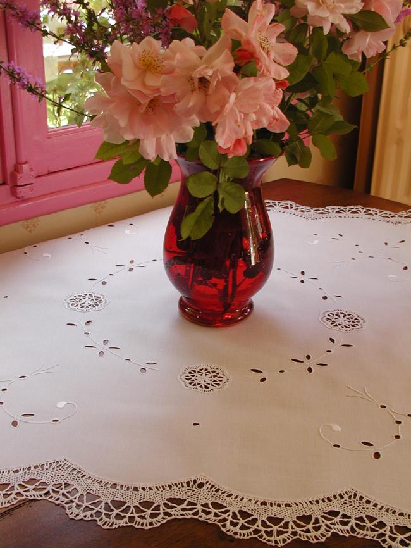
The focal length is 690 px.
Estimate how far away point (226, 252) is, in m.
1.026
